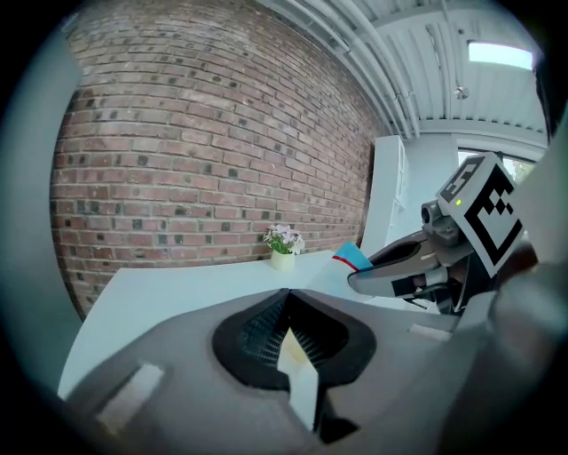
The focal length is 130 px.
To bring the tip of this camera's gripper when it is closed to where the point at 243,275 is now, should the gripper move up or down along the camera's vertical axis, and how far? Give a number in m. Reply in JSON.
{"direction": "down", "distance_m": 0.144}

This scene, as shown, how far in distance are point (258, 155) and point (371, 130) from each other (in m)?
1.453

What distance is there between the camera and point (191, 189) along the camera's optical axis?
43.6 cm

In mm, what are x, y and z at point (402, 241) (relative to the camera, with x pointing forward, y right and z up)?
(138, 148, -20)

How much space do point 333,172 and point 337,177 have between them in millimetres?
63

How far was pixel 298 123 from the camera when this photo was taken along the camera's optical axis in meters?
0.635

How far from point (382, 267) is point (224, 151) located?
60.3 cm

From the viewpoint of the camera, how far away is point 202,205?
47.5cm

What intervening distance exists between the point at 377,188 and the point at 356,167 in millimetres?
328

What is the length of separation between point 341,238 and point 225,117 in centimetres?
114.8

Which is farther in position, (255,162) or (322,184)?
(322,184)

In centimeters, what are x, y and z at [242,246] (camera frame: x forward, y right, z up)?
(61.1, -20.2, -9.9)

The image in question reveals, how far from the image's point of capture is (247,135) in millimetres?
506

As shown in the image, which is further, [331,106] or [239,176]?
[331,106]

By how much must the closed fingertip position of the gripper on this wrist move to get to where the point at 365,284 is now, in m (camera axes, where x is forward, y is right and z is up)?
(0.017, 0.078, -0.011)

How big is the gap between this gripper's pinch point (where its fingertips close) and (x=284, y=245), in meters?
0.467

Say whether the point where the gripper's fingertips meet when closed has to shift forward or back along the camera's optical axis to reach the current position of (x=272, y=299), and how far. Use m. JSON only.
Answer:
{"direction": "back", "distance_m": 0.023}

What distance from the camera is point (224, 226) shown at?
0.541m

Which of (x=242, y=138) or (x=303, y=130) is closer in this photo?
(x=242, y=138)

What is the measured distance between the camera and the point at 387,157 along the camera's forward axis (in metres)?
1.047

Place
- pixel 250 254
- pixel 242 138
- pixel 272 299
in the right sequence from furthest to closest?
pixel 250 254
pixel 242 138
pixel 272 299

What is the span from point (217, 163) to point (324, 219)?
0.737 meters

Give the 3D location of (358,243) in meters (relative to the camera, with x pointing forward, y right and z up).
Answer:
(1.370, 0.801, -0.202)

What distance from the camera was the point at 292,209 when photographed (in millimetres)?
740

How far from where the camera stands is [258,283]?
18.14 inches

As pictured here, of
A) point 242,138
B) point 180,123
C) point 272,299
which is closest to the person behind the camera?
point 272,299

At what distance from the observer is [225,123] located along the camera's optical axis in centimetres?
44.3
